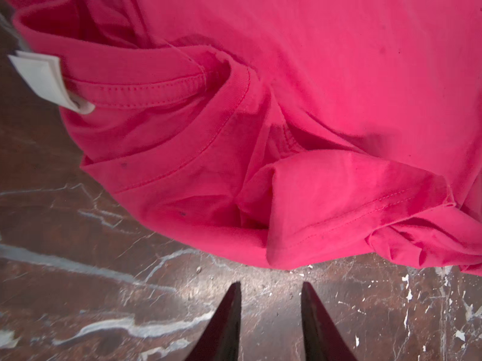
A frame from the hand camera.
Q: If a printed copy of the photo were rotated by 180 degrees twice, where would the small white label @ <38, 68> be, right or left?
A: left
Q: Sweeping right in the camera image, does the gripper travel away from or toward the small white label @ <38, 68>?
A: away from
